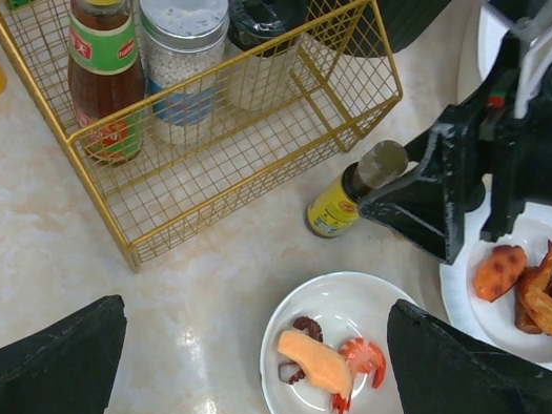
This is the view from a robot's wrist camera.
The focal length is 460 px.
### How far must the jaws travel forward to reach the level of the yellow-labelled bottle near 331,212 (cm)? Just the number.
20.5

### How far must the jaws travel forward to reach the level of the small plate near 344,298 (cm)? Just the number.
15.2

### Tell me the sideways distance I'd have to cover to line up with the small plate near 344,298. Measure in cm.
right by 8.4

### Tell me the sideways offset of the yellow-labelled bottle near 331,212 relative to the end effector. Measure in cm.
right by 7.1

